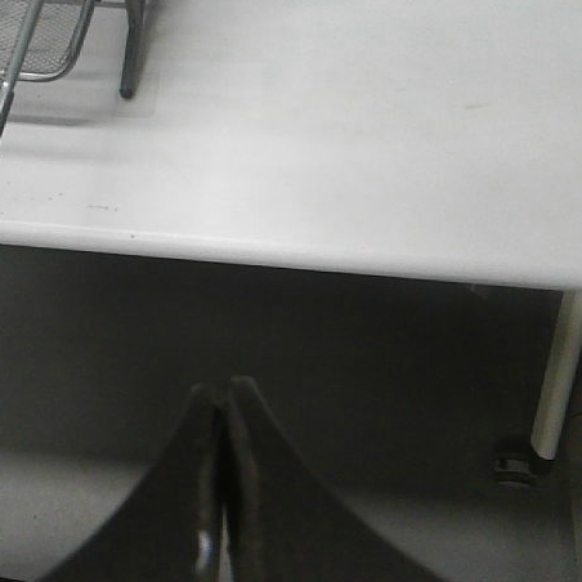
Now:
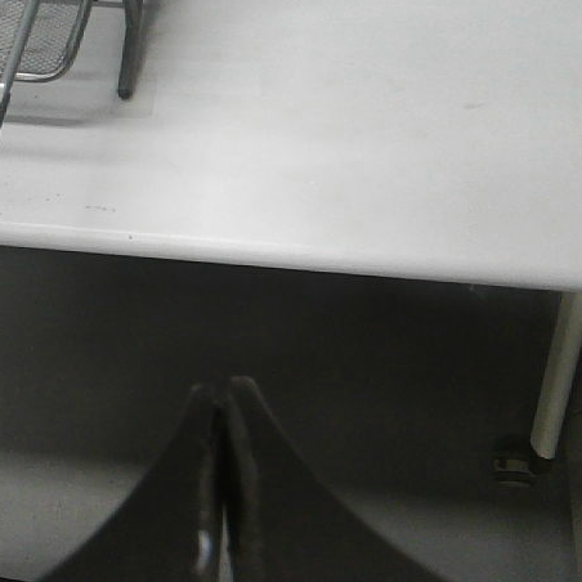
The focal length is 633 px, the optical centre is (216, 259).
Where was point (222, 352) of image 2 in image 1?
[222, 352]
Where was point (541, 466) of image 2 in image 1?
[541, 467]
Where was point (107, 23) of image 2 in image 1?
[109, 23]
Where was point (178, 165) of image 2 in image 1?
[180, 165]
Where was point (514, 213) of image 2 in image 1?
[515, 213]
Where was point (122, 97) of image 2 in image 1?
[125, 96]
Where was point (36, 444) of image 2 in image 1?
[37, 444]
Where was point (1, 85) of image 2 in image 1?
[5, 85]
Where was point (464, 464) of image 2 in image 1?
[464, 465]
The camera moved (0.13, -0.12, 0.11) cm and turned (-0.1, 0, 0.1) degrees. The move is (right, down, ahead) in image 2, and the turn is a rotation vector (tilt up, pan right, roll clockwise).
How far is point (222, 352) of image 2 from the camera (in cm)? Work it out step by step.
In image 1: (222, 352)
Lens distortion: small
Corrected for the turn = (222, 352) rotated by (0.1, 0, -0.1) degrees = (222, 351)
Parallax in y = 351 − 352 = -1 px, too small to triangulate
Depth ≈ 114.7 cm
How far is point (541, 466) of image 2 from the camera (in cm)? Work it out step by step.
In image 1: (541, 467)
Lens distortion: small
Corrected for the turn = (541, 467) rotated by (0.1, 0, -0.1) degrees = (541, 465)
Parallax in y = 465 − 466 = -1 px, too small to triangulate
Depth ≈ 102.4 cm
